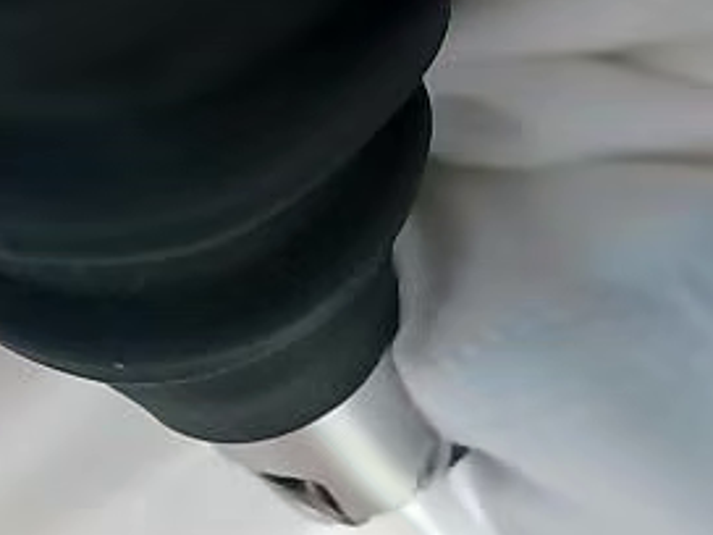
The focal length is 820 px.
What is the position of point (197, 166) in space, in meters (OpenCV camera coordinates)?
(-0.010, -0.006, 0.056)

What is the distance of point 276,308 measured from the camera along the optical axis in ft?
0.211

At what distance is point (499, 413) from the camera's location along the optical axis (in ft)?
0.270

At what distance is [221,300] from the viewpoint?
0.210 ft

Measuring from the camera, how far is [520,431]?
0.268ft

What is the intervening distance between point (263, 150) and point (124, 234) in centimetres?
1.1

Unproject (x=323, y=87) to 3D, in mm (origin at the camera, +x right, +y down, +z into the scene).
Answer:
(-2, -11, 57)

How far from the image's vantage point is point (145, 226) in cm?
5.7

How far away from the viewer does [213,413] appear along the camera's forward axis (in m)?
0.078

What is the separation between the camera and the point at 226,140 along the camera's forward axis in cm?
5.6

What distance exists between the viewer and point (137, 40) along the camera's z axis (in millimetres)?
50

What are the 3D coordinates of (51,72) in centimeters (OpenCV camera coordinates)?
(-1.6, -1.0, 5.1)

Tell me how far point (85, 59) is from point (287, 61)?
1.2 cm

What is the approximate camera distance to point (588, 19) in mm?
65
